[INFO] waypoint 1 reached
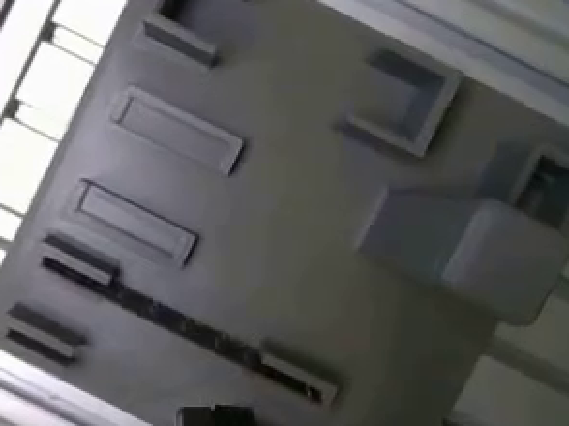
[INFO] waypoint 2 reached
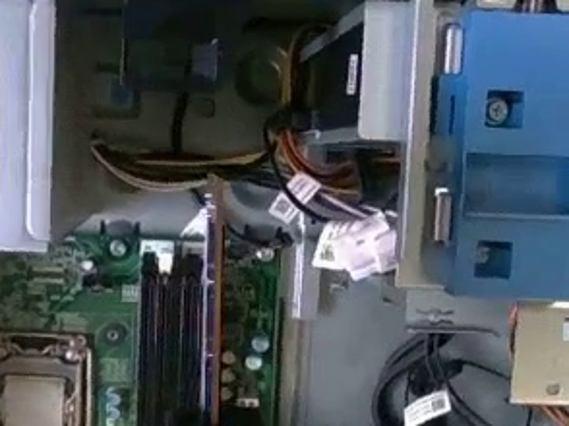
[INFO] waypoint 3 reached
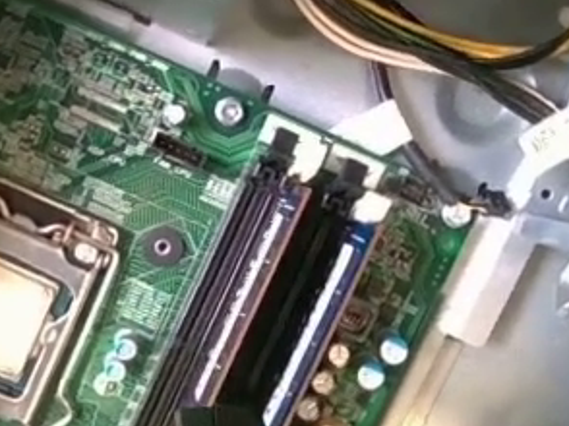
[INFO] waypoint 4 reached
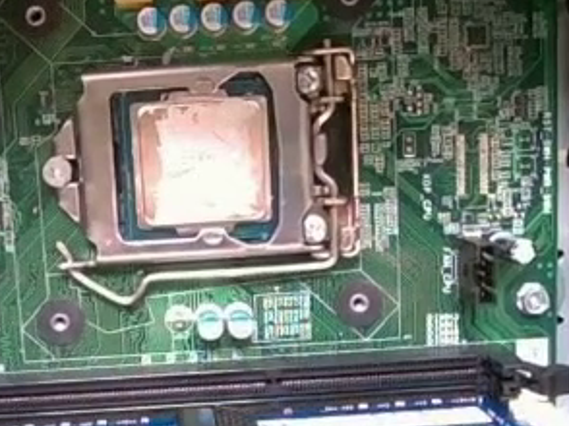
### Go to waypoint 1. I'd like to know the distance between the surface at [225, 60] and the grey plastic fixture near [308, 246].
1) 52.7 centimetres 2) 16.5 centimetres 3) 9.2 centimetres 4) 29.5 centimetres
3

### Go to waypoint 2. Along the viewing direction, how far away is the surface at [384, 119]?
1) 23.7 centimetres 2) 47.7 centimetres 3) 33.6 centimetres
1

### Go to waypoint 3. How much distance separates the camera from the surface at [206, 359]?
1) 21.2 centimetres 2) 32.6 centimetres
1

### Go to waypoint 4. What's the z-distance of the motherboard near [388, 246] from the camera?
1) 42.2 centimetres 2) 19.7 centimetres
2

